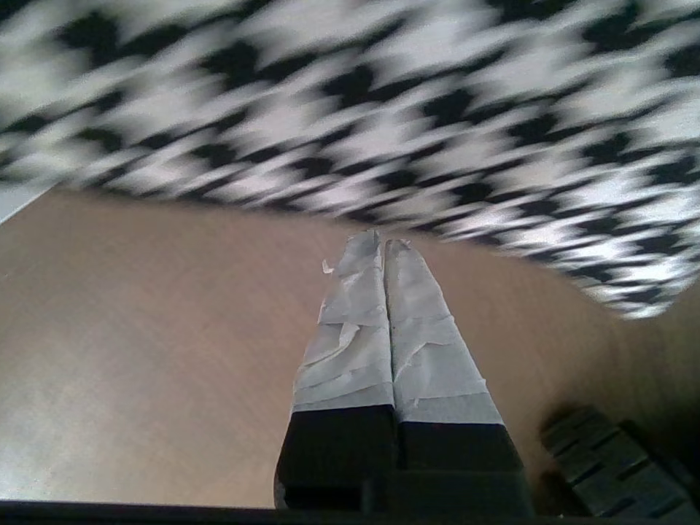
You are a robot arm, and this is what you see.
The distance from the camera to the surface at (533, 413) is 38.4 cm.
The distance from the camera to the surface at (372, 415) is 7.9 cm.
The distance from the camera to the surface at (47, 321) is 25.3 cm.
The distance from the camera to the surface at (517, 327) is 34.2 cm.
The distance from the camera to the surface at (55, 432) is 28.2 cm.
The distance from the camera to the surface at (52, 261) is 24.1 cm.
